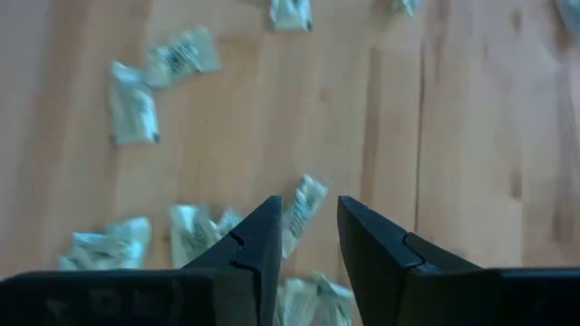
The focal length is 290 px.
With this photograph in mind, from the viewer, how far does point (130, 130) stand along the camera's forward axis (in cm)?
21.2

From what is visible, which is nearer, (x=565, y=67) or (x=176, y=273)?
(x=176, y=273)

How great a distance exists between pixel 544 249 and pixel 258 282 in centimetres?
27.0

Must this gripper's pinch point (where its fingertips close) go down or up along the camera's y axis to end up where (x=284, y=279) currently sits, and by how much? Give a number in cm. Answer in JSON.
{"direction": "down", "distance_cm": 6.5}

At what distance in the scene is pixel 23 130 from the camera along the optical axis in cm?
21.0

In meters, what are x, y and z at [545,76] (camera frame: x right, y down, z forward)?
(0.218, -0.072, 0.246)

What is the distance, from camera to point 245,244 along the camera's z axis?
2.69 inches

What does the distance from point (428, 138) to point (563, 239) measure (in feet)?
0.43

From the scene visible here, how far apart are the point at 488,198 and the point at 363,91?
0.13m

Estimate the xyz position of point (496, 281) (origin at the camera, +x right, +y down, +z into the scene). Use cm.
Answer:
(2.8, 1.6, 3.9)

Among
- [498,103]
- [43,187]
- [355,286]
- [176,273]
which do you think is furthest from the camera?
[498,103]

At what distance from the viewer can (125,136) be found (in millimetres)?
212

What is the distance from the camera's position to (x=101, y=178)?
0.687 feet

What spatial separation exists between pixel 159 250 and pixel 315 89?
16.5cm

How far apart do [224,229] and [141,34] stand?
0.16m

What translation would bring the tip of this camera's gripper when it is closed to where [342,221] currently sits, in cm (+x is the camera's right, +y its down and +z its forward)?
(0.8, 0.2, -0.9)

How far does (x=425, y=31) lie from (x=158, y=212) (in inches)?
10.05

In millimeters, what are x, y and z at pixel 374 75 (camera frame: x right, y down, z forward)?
(70, -69, 235)

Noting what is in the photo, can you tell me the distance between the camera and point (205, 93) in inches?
8.79

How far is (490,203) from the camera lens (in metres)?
0.23

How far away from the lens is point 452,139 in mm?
233

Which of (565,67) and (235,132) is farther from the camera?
(565,67)

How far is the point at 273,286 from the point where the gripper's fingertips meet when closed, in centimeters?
3.5

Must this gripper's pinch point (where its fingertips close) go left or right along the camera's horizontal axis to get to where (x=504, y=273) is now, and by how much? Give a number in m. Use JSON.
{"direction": "right", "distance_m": 0.018}

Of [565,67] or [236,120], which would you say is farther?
[565,67]

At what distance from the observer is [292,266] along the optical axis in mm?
211

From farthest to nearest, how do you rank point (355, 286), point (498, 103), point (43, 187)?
point (498, 103)
point (43, 187)
point (355, 286)
